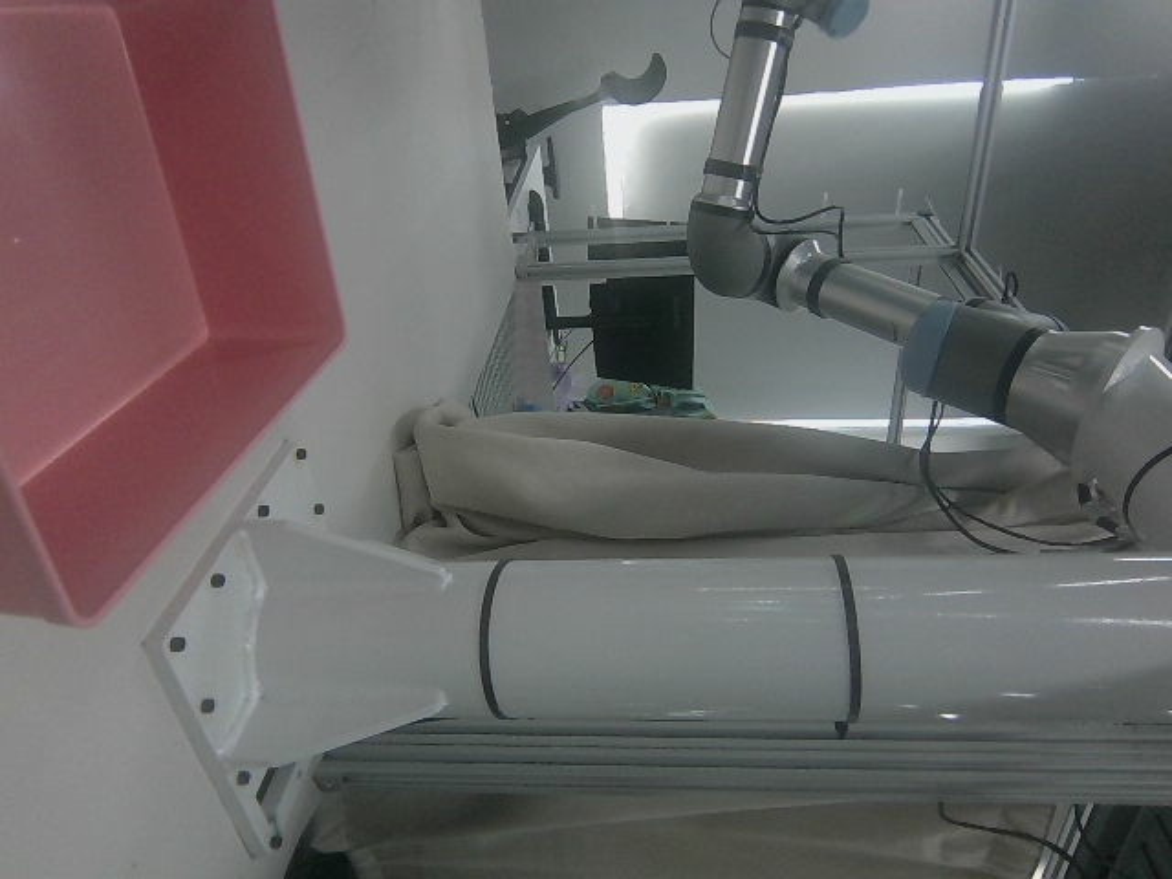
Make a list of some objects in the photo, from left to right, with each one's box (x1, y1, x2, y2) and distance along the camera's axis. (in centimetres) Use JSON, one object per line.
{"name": "pink plastic bin", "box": [0, 0, 342, 624], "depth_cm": 56.3}
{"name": "beige cloth", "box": [396, 403, 1101, 559], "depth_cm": 97.9}

